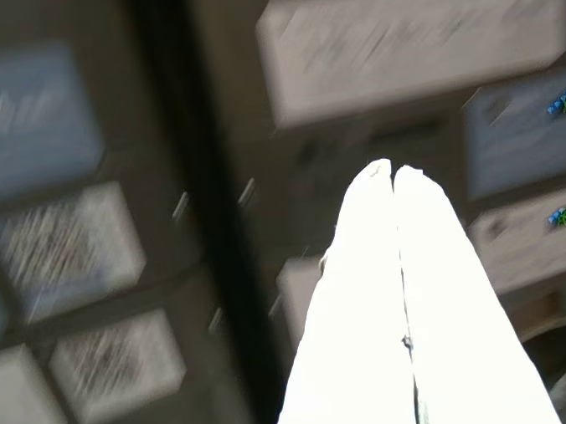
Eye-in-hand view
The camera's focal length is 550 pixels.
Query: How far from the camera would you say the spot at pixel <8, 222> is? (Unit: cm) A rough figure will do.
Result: 47 centimetres or so.
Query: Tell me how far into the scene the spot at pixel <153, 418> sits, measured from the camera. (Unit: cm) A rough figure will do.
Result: Its depth is about 59 centimetres.
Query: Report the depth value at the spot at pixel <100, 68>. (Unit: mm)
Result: 455 millimetres from the camera.
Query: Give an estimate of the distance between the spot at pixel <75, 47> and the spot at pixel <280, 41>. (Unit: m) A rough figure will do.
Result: My estimate is 0.16 metres.
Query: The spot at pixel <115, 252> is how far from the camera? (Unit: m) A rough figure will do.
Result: I'd say 0.51 metres.
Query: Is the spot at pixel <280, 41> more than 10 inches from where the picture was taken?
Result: yes
